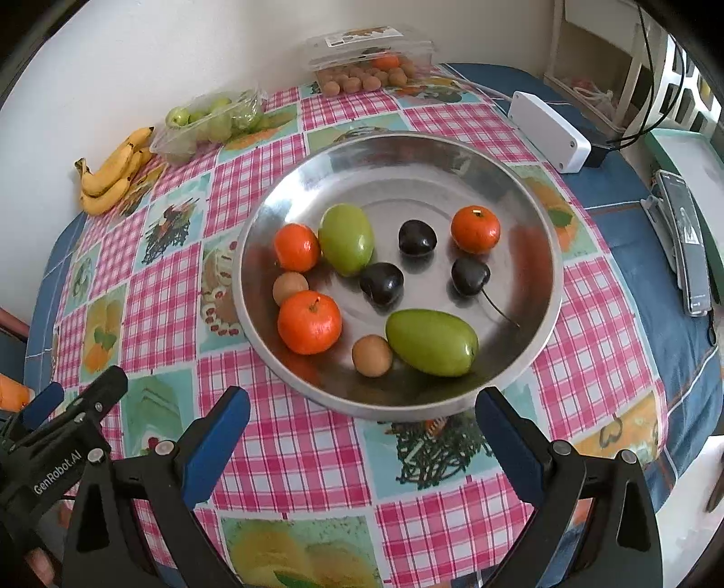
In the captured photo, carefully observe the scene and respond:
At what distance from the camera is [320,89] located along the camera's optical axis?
0.33 m

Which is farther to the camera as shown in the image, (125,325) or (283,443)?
(125,325)

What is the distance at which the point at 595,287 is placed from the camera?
16.4cm

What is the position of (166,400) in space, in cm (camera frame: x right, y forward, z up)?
(-16.5, 18.5, -7.6)

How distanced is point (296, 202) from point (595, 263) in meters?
0.26

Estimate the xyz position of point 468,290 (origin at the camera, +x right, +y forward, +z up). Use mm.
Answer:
(69, 168, 13)

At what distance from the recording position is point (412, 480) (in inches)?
5.61

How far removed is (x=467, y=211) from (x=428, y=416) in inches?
5.33

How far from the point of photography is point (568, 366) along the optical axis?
0.15 metres

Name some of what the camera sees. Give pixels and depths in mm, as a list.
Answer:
- metal dish (538, 217): 160 mm
- white box (550, 131): 196 mm

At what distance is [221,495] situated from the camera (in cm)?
15.1

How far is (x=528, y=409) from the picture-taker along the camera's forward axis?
0.15 meters

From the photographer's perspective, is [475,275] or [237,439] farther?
[475,275]

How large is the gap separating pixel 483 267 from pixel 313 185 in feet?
0.51

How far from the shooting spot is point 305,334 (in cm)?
15.5

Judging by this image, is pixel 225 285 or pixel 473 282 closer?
pixel 473 282

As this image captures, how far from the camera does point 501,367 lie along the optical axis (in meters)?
0.14

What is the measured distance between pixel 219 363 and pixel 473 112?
382 mm
